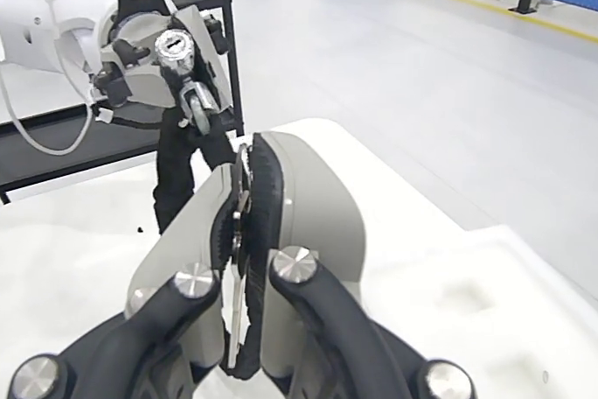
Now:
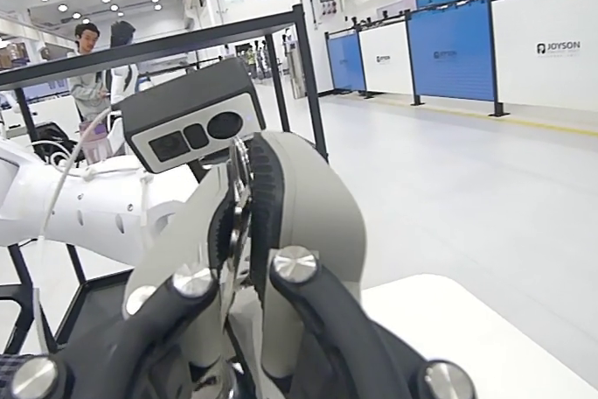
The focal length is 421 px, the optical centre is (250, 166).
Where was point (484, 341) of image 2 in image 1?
[358, 172]
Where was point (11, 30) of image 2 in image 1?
out of view
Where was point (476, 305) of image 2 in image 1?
[355, 145]
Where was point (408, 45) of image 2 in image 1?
out of view
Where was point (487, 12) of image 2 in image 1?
out of view
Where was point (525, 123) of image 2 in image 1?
out of view
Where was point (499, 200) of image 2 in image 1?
[386, 61]
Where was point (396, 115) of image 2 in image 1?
out of view
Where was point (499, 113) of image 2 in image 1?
out of view
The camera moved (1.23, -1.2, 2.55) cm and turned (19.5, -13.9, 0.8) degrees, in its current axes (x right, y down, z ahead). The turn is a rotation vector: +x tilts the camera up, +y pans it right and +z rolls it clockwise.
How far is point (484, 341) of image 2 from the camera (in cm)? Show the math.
Match in image 1: (358, 172)
Lens distortion: too large to triangulate
Estimated depth ≈ 50.9 cm
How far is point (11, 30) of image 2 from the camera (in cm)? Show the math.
Match in image 1: out of view, so can't triangulate
Estimated depth ≈ 616.0 cm
